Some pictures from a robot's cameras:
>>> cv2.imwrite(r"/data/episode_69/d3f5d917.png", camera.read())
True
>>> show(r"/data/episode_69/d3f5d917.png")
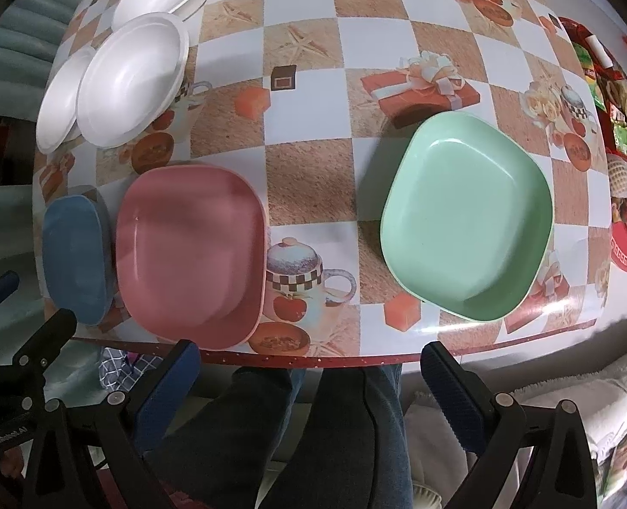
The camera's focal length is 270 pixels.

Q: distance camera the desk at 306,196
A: 16.9 cm.
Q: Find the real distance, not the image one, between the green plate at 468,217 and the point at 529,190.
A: 6.0 cm.
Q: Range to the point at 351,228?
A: 17.0 cm.
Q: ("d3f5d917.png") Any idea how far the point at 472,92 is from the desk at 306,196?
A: 15.1 cm.
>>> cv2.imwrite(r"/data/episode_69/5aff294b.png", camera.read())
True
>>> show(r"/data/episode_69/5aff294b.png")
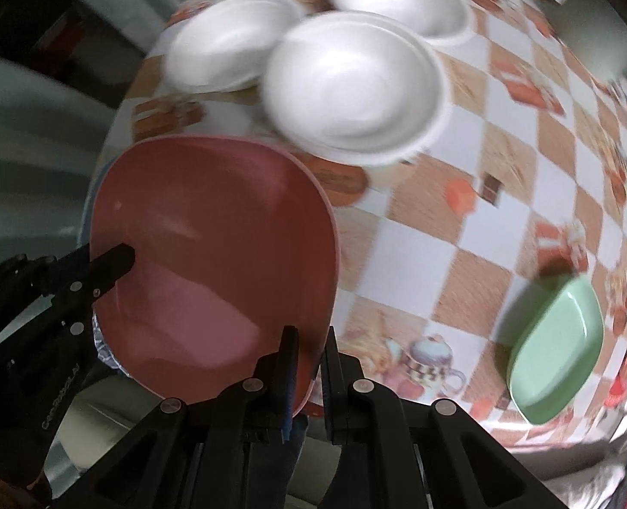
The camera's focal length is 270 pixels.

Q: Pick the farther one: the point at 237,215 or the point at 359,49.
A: The point at 359,49.
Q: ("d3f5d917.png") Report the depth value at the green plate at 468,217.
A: 15.9 cm.
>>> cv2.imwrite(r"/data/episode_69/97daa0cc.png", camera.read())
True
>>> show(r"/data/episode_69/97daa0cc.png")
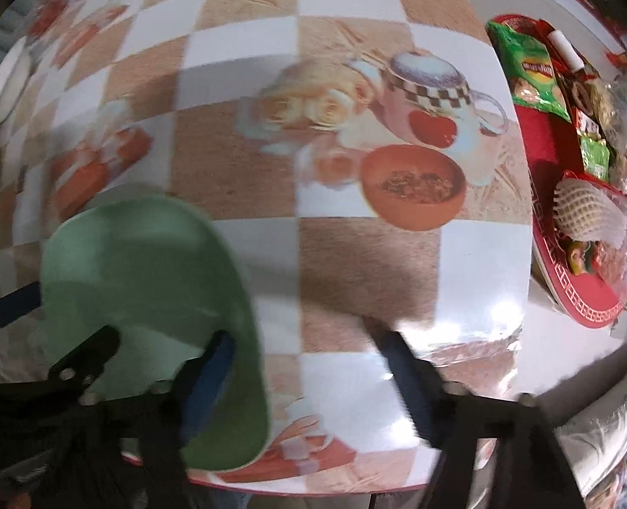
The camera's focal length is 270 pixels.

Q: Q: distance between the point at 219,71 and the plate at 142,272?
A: 11.9 cm.
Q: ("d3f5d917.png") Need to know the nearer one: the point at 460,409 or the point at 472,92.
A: The point at 460,409.
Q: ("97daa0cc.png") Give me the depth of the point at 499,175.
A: 11.6 cm.
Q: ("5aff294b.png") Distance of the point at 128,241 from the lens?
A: 15.1 cm.
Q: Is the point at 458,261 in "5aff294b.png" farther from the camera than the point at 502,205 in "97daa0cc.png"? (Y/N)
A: Y.
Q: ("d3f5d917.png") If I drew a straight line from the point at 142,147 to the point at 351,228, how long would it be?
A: 17.8 cm.
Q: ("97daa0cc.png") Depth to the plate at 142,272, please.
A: 11.9 cm.
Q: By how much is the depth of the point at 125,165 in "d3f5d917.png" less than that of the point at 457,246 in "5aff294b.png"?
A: 4.3 cm.
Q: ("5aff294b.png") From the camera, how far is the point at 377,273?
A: 22.7 cm.
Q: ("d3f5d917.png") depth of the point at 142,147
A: 17.0 cm.
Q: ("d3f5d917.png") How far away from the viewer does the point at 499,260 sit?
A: 15.9 cm.
